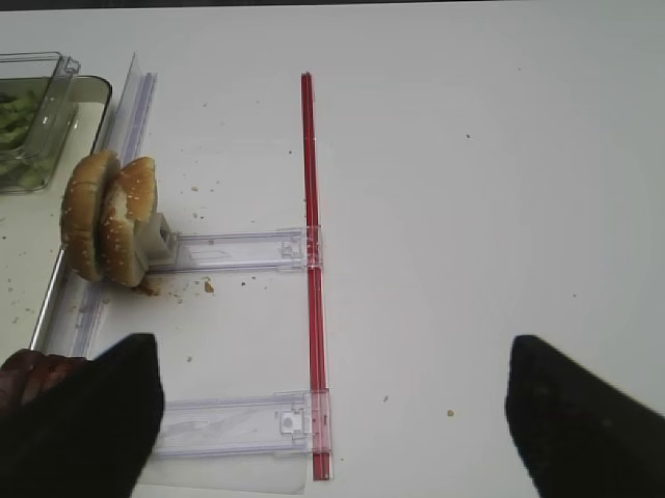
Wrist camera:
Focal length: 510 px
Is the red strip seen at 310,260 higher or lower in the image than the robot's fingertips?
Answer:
The red strip seen at 310,260 is higher in the image.
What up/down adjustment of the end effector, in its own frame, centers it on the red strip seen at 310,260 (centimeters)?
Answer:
It's 9.3 centimeters down.
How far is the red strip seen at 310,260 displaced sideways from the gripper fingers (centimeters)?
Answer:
Approximately 1.8 centimeters left.
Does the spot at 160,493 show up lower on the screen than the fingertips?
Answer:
Yes.
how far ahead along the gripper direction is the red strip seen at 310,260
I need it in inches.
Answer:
10.4 inches along the approach axis.
